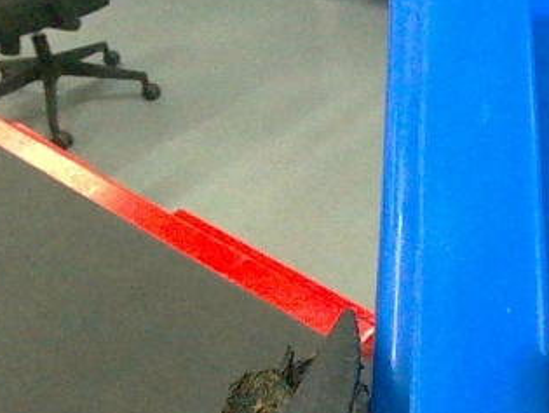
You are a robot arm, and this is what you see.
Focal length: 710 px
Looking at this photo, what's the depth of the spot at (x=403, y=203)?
3.4 inches

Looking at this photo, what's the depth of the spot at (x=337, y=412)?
3.2 inches

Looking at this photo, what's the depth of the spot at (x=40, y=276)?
23.5 inches

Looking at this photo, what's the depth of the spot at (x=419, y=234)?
3.3 inches

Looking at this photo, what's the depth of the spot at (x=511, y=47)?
3.7 inches

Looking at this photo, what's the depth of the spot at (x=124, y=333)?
20.8 inches

